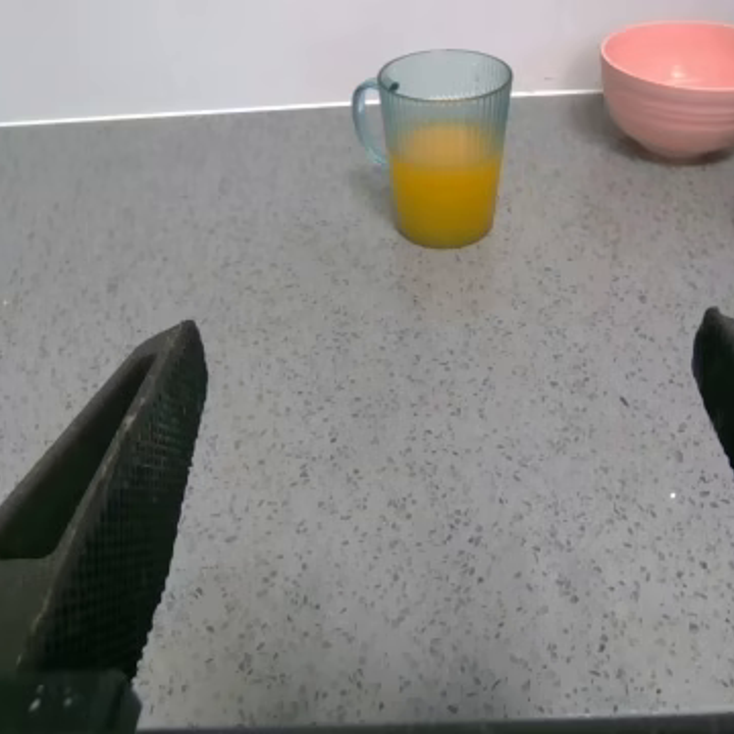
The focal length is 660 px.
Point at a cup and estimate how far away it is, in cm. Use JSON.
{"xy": [443, 147], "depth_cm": 40.4}
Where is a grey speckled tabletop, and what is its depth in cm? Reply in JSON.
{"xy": [374, 408], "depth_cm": 35.7}
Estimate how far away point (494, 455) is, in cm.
33.1
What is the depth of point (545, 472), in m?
0.323
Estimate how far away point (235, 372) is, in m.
0.382
